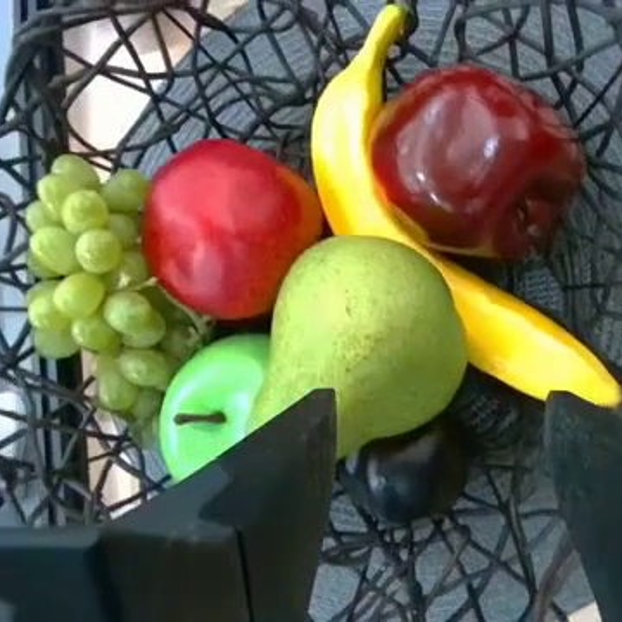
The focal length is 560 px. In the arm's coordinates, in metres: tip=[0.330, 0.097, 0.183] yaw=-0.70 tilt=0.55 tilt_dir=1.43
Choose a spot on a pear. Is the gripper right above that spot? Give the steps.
Pear: at (367, 337)
Spot straight below the gripper: (514, 396)
Error right in the image ≈ -0.039 m
Error up in the image ≈ 0.020 m
Image right, in the arm's axes = (cos(yaw), sin(yaw)) = (cos(-0.70), sin(-0.70)) = (0.765, -0.644)
Image up, in the arm's axes = (-sin(yaw), cos(yaw)) = (0.644, 0.765)
Move = error right · image right + error up · image up = -0.039 · (0.765, -0.644) + 0.020 · (0.644, 0.765) = (-0.017, 0.040) m
New position = tip + move = (0.330, 0.097) + (-0.017, 0.040) = (0.313, 0.137) m
Length of the move = √((-0.017)² + 0.040²) = 0.043 m
Lined up (within 0.02 m)? 0.043 ≥ 0.02, so no
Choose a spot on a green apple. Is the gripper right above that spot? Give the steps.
Green apple: at (211, 406)
Spot straight below the gripper: (514, 396)
Error right in the image ≈ -0.115 m
Error up in the image ≈ -0.004 m
Image right, in the arm's axes = (cos(yaw), sin(yaw)) = (cos(-0.70), sin(-0.70)) = (0.765, -0.644)
Image up, in the arm's axes = (-sin(yaw), cos(yaw)) = (0.644, 0.765)
Move = error right · image right + error up · image up = -0.115 · (0.765, -0.644) + (-0.004) · (0.644, 0.765) = (-0.091, 0.071) m
New position = tip + move = (0.330, 0.097) + (-0.091, 0.071) = (0.239, 0.168) m
Length of the move = √((-0.091)² + 0.071²) = 0.115 m
Lined up (within 0.02 m)? 0.115 ≥ 0.02, so no
